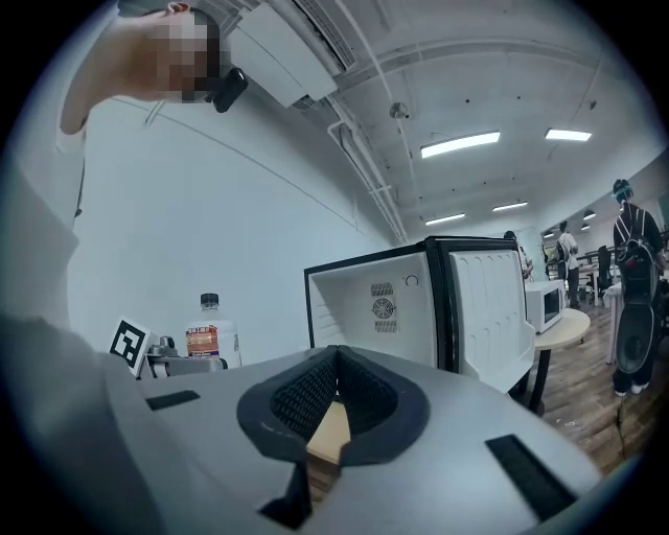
what is distance between the held bottle located at (211, 330) and the surface at (282, 208)
Round it. Answer: 47 inches
What's the camera's distance to the surface at (408, 301)? Round it. Answer: 21 inches
how far away is the black mini fridge located at (419, 308) from the camera in this shot
Round it. Answer: 20 inches
